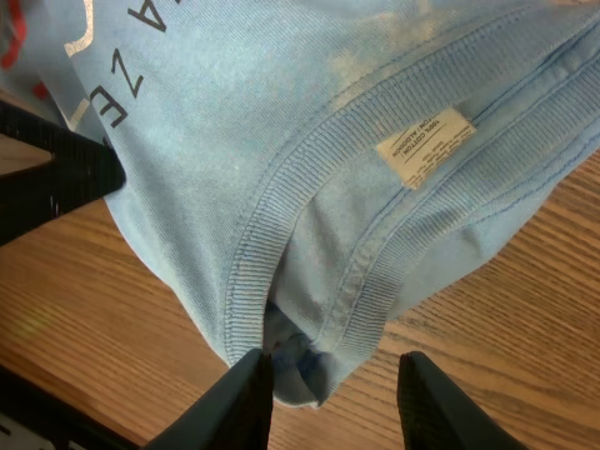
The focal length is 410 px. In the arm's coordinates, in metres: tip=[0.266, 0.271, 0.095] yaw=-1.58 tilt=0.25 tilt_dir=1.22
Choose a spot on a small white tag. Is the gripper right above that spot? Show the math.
Small white tag: pixel (419, 148)
Where the gripper would land: (373, 261)
Offset right in the picture ≈ 0.015 m
Offset up in the picture ≈ 0.043 m
Picture right, in the arm's axes = (cos(yaw), sin(yaw)) = (cos(-1.58), sin(-1.58)) = (-0.009, -1.000)
Picture up, in the arm's axes = (-sin(yaw), cos(yaw)) = (1.000, -0.009)
Move = offset right * picture right + offset up * picture up = 0.015 * (-0.009, -1.000) + 0.043 * (1.000, -0.009) = (0.043, -0.015) m
Goal = tip + move = (0.266, 0.271) + (0.043, -0.015) = (0.309, 0.256) m
Distance to move = sqrt(0.043^2 + (-0.015)^2) = 0.046 m
Lined up (within 0.02 m)? 0.046 >= 0.02, so no
